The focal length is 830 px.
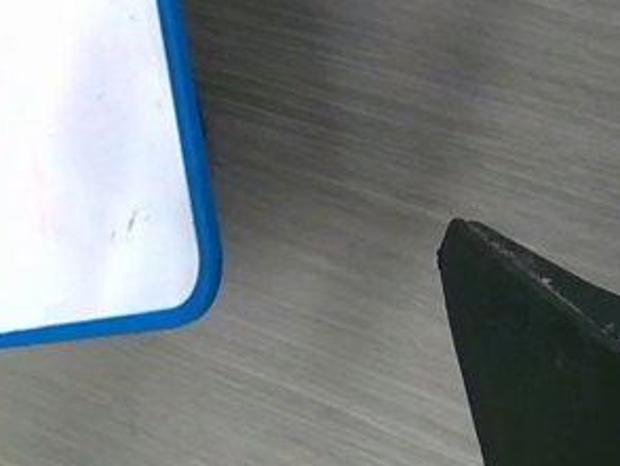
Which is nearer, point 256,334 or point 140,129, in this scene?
point 140,129

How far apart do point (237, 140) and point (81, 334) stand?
0.435 ft

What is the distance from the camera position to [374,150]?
14.19 inches

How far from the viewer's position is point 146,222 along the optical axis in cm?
24.2

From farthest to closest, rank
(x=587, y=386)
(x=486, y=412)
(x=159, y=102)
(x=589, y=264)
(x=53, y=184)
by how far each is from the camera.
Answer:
1. (x=589, y=264)
2. (x=53, y=184)
3. (x=159, y=102)
4. (x=486, y=412)
5. (x=587, y=386)

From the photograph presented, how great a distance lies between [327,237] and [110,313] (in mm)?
130

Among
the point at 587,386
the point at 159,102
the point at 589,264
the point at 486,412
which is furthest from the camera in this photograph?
the point at 589,264

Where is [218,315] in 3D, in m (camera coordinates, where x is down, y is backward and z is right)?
(0.036, -0.370, -0.041)

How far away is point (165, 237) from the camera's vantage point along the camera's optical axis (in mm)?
237

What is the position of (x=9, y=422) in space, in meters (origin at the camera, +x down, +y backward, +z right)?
(0.089, -0.384, -0.141)

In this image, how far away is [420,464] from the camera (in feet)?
1.18

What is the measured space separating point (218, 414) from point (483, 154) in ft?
0.53

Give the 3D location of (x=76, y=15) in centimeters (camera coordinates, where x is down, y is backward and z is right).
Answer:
(-7.0, -25.6, -7.5)

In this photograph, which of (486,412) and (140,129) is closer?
(486,412)

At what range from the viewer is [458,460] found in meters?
0.36

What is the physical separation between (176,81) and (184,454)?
0.661 feet

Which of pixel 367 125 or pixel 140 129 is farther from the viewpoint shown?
pixel 367 125

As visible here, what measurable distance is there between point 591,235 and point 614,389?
27.0cm

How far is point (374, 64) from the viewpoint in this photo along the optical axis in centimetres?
36.0

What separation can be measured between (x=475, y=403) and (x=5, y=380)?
11.85 inches

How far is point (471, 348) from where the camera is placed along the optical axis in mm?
140

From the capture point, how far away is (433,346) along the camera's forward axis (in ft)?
1.18

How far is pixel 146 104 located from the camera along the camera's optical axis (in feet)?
0.78
